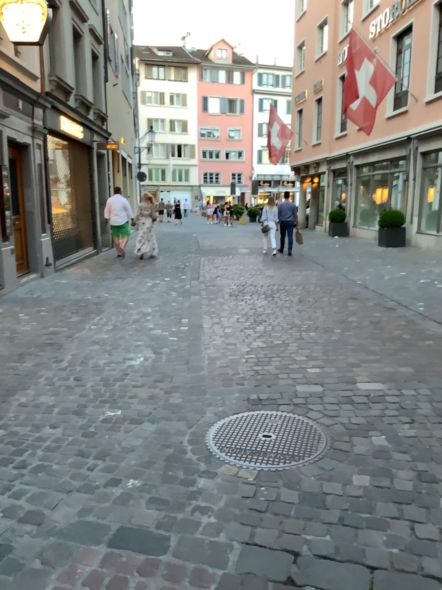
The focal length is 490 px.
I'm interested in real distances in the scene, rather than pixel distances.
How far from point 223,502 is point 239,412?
1018 mm

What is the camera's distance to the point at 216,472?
2.48 metres

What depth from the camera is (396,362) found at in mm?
4148

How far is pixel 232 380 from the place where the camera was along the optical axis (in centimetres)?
383

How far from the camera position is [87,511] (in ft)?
7.15

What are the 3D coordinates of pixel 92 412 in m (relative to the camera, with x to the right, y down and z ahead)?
(-0.84, 0.81, 3.19)

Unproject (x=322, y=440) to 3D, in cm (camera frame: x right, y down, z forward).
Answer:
(59, 87, 280)

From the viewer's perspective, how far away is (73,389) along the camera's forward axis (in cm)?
356

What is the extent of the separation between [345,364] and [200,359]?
126cm

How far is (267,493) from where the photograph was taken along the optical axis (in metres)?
2.29

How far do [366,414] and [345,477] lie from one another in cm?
78

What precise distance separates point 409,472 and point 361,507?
1.42 feet

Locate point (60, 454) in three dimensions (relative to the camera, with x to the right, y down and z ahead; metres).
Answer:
(-0.87, 0.90, 2.65)

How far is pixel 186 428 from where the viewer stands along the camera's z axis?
118 inches

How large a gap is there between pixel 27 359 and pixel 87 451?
1.80 m

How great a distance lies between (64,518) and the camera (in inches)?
83.9

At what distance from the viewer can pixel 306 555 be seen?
6.14 feet
